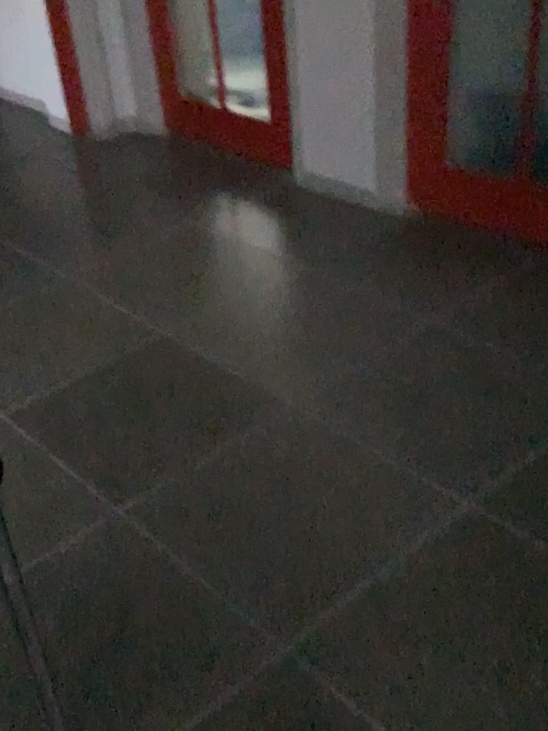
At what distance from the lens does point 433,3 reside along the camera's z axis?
3.58 meters

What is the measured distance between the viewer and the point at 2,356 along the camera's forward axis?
329 cm

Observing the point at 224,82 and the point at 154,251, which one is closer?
the point at 154,251

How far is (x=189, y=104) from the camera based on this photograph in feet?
16.3

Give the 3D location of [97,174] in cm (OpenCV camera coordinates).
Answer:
(-91, -99, 478)

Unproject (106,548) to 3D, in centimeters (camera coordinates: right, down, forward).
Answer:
(-44, 48, 246)

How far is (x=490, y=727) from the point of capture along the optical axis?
192 centimetres

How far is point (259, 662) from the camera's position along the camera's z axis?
6.91ft

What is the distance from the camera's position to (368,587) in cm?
227

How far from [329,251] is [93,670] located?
2.11 metres

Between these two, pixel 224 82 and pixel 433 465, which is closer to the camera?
pixel 433 465

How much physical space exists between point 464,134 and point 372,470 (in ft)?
6.13

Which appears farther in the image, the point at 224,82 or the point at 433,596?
the point at 224,82

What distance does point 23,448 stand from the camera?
111 inches

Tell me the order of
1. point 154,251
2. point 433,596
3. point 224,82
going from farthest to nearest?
point 224,82 → point 154,251 → point 433,596

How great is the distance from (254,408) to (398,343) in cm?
58

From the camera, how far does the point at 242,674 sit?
208 cm

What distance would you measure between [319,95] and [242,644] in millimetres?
2723

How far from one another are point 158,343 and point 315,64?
5.20 ft

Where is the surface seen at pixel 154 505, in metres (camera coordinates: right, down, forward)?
(-0.33, 0.39, 2.59)

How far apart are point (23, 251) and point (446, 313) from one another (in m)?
1.87

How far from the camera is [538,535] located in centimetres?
237

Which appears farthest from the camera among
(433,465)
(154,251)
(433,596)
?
(154,251)
